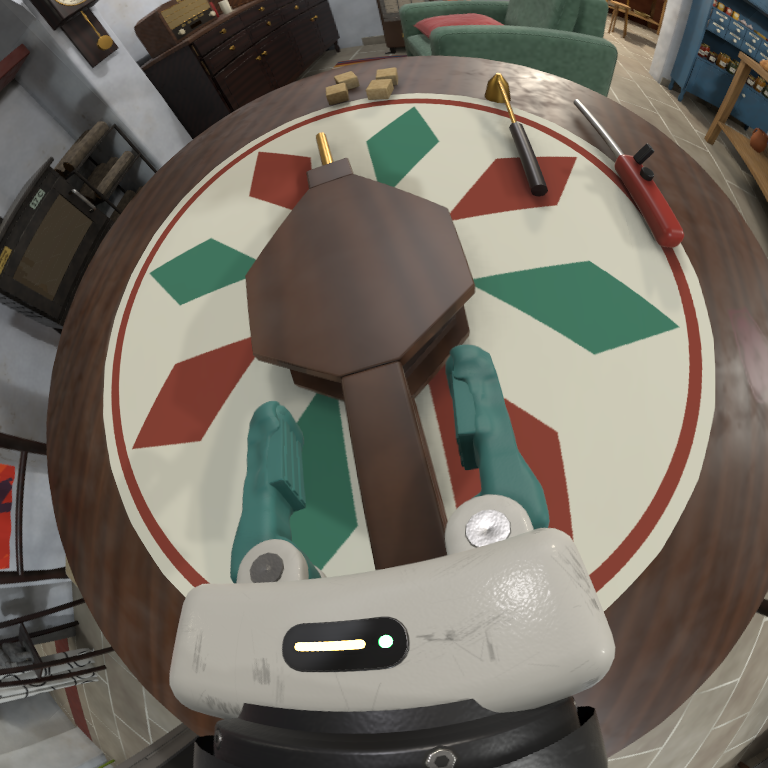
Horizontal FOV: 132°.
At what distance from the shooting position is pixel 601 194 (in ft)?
0.74

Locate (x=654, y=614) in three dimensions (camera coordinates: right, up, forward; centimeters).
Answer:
(18.9, -16.1, 13.6)

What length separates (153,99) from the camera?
909 millimetres

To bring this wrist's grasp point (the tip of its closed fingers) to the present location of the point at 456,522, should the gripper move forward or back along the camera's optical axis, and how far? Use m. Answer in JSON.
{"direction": "back", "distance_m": 0.059}

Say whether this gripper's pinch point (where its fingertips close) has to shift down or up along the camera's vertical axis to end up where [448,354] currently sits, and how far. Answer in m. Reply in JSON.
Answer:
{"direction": "up", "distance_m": 0.024}

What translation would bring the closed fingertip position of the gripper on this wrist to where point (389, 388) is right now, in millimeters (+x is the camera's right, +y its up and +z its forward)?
(8, 4, 16)

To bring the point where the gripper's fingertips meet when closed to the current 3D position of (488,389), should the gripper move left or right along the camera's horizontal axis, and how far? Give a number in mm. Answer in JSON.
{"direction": "right", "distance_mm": 37}

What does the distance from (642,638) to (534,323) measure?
246 mm

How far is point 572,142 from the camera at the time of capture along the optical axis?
0.816 ft

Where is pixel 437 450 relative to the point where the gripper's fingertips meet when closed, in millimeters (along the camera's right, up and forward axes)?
(38, -35, 75)

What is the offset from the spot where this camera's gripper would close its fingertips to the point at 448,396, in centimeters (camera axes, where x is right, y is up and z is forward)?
(4.6, -0.2, 8.2)

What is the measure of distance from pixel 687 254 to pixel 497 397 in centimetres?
29.2

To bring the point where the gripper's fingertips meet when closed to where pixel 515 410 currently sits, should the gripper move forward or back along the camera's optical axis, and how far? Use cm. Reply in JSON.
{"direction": "forward", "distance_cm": 7.2}

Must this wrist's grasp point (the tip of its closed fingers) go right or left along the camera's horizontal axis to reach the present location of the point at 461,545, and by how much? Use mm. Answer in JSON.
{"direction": "right", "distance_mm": 21}

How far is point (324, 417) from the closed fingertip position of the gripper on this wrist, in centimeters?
10.0

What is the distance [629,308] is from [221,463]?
325 millimetres

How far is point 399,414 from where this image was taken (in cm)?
13.2

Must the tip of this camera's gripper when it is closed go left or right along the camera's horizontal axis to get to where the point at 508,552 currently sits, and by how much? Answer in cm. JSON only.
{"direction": "right", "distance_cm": 2.3}

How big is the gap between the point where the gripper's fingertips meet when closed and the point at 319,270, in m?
0.10

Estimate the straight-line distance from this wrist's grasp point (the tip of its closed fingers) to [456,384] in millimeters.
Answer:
36
